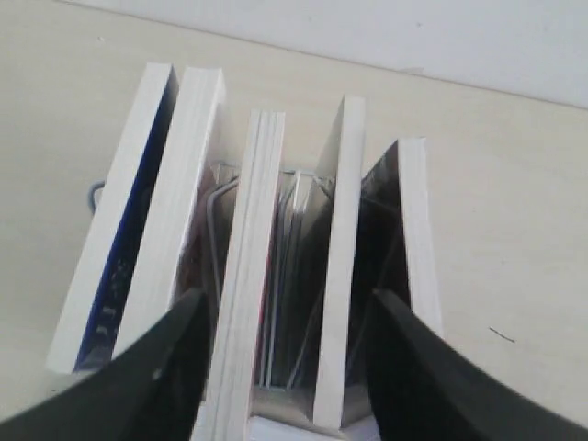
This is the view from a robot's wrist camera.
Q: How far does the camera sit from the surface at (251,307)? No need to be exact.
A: 18 centimetres
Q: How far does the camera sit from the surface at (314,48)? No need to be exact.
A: 45 centimetres
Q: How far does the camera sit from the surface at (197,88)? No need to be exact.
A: 21 centimetres
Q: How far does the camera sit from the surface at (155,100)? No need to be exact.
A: 21 centimetres
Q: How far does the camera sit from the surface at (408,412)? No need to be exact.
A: 9 centimetres
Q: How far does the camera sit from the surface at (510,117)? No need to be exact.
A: 44 centimetres
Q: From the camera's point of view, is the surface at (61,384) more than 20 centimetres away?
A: Yes
